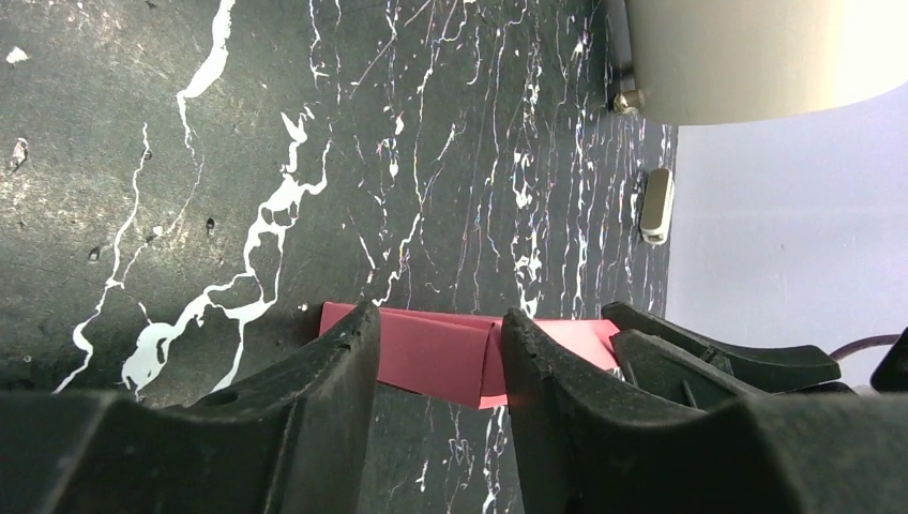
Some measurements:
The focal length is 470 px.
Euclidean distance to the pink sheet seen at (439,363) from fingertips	15 mm.
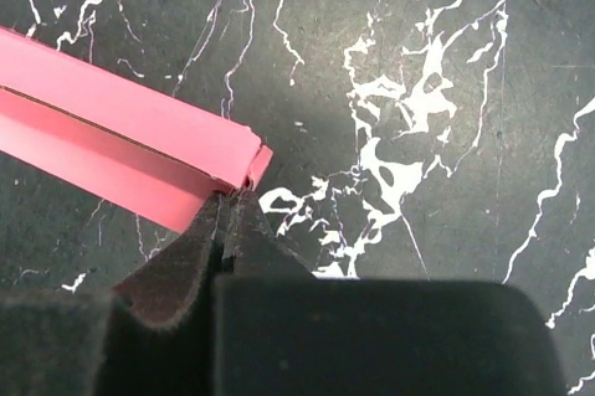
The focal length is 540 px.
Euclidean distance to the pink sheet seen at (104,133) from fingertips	43 mm.
